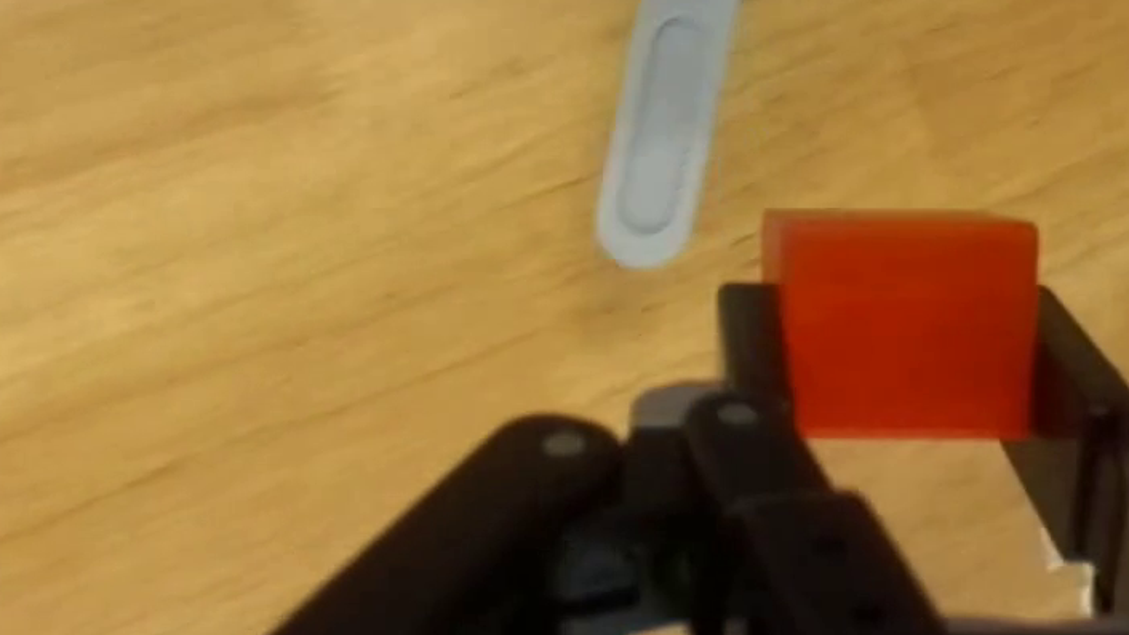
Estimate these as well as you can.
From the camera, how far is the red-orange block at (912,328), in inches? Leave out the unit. 6.2
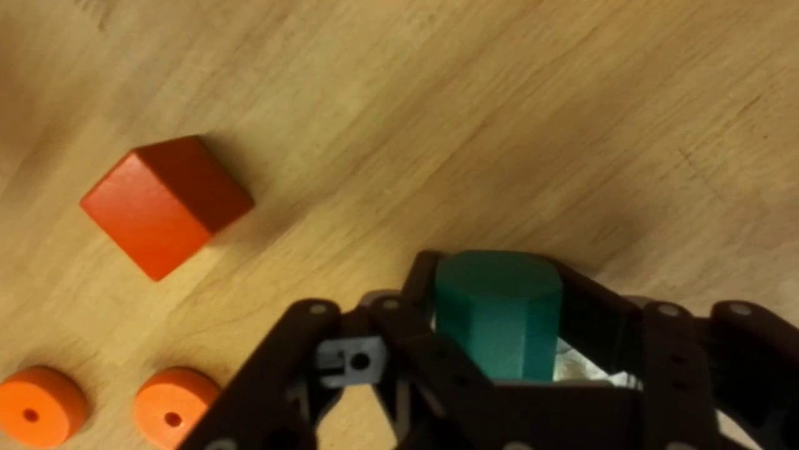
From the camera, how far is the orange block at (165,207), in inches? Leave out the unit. 5.2
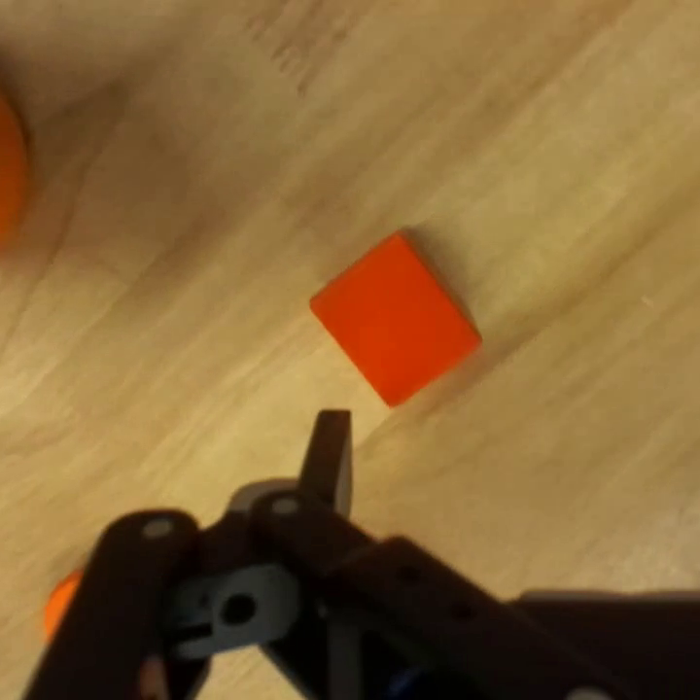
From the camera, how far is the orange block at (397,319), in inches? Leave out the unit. 6.5
